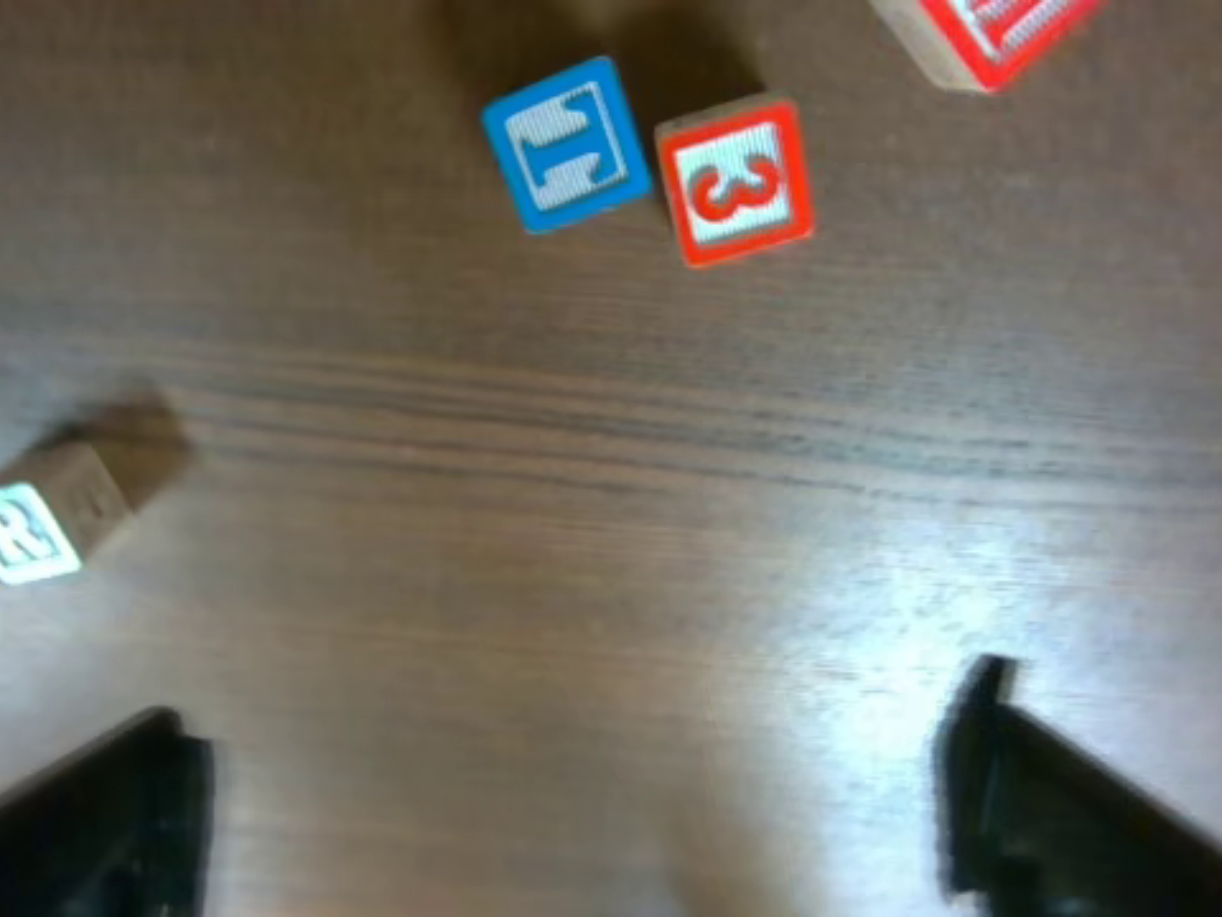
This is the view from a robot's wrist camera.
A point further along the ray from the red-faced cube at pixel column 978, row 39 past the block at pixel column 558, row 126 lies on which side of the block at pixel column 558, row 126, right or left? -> left
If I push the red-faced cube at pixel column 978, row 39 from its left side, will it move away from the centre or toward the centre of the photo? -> away from the centre
